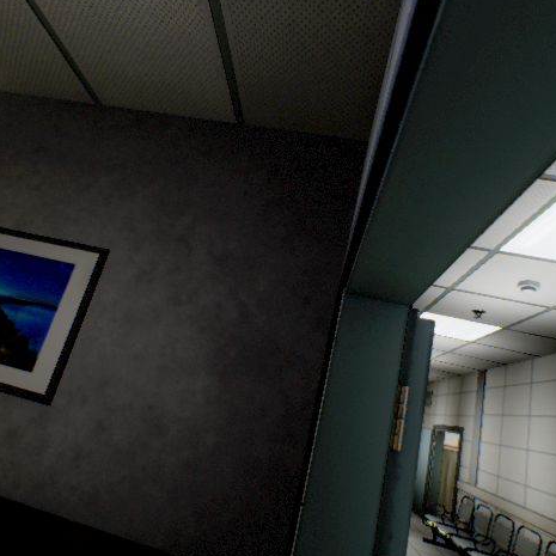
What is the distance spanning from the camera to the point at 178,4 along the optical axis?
1792mm

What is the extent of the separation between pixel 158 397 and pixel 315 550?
1173 millimetres

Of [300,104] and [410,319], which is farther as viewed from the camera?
[300,104]

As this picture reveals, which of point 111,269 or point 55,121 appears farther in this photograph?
point 55,121

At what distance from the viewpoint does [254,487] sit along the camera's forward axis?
5.77 ft

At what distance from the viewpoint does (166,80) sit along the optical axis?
2252 mm

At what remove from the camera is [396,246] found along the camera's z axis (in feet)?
2.79

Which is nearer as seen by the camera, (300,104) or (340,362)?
(340,362)

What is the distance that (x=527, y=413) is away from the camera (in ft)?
19.1

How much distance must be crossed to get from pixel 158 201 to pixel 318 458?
5.86 ft

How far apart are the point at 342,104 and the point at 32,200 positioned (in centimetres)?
196

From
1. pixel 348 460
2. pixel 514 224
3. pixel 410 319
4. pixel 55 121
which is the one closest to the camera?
pixel 348 460

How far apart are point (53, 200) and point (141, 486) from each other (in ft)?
5.79

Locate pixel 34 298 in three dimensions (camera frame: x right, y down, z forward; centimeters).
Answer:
(-140, 12, 214)

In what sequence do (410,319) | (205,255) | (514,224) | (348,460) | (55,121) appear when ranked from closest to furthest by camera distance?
(348,460) → (410,319) → (205,255) → (55,121) → (514,224)

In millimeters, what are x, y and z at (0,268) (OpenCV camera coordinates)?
(-1653, -55, 2218)

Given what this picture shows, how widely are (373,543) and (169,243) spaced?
5.76 feet

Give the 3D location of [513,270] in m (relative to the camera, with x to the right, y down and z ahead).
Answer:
(2.07, -0.06, 3.47)

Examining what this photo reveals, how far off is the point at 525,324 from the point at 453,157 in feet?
16.3

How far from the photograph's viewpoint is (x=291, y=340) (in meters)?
1.98

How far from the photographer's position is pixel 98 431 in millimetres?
1883

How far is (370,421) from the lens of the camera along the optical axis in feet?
3.60

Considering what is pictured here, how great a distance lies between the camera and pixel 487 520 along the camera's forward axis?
6.06 meters
